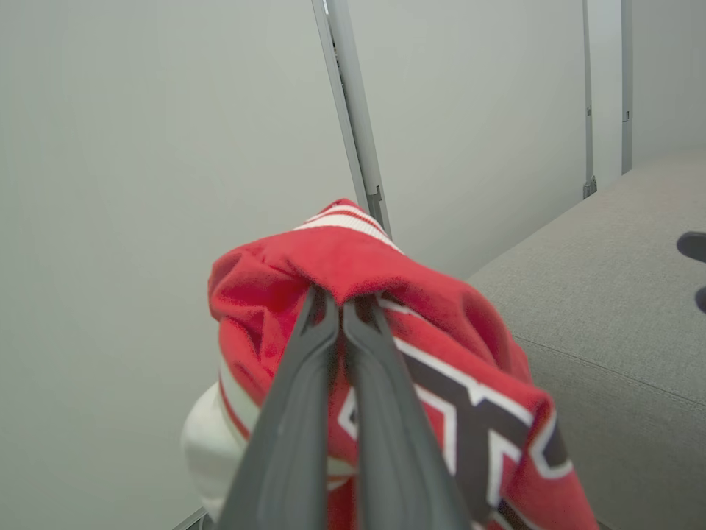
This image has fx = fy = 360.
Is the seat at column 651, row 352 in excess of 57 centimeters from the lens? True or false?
false
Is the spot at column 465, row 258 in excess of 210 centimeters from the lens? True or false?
false
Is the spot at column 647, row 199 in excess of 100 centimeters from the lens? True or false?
false
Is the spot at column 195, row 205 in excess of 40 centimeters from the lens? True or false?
true
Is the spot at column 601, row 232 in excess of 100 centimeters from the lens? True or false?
false
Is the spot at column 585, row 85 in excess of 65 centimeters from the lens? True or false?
true
